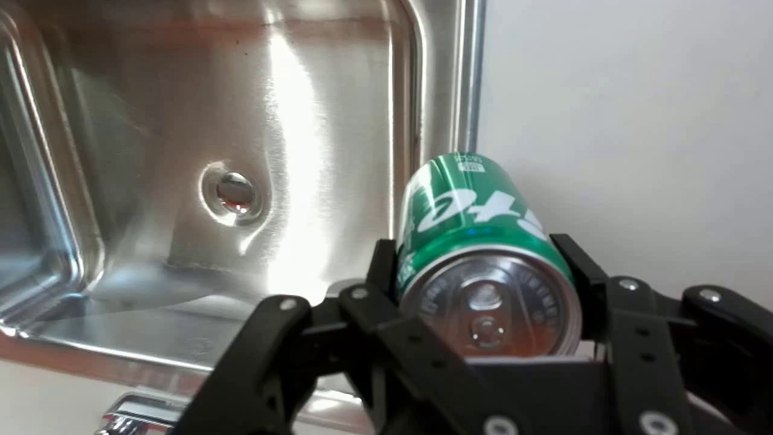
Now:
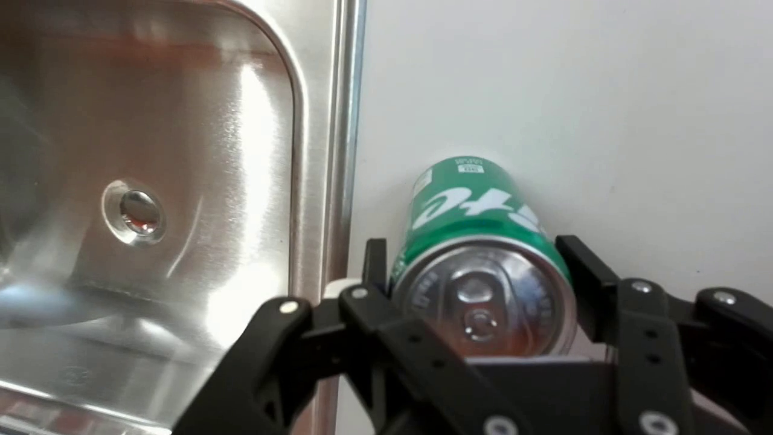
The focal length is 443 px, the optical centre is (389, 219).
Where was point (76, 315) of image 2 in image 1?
[184, 294]
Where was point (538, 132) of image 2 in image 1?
[671, 59]
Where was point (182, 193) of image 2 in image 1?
[275, 171]
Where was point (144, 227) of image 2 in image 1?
[237, 208]
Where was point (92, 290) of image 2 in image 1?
[194, 271]
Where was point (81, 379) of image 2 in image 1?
[203, 350]
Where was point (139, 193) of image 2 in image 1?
[234, 175]
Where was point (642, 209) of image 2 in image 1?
out of view
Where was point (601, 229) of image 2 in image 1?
[738, 152]
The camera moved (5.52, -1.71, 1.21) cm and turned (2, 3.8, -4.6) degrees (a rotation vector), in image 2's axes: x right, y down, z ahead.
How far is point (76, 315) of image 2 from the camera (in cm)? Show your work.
Same point in image 1: (184, 294)
Lens distortion: small
With the camera's turn undone = (184, 294) rotated by (-2, -3.8, 4.6) degrees = (139, 294)
Disparity in x = 139 - 76 = 63 px
Pixels from centre = 139 - 389 = -250 px
Depth = (focal length * move right - pixels from centre * move ahead) / disparity = (443 * 5.52 - (-250) * 1.21) / 63 = (2445.36 - (-302.5)) / 63 = 2747.86 / 63 = 43.6 cm
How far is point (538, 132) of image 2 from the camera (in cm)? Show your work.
Same point in image 1: (671, 59)
Lens distortion: small
With the camera's turn undone = (671, 59) rotated by (-2, -3.8, 4.6) degrees = (639, 103)
Disparity in x = 639 - 538 = 101 px
Pixels from centre = 639 - 389 = 250 px
Depth = (focal length * move right - pixels from centre * move ahead) / disparity = (443 * 5.52 - 250 * 1.21) / 101 = (2445.36 - 302.5) / 101 = 2142.86 / 101 = 21.2 cm
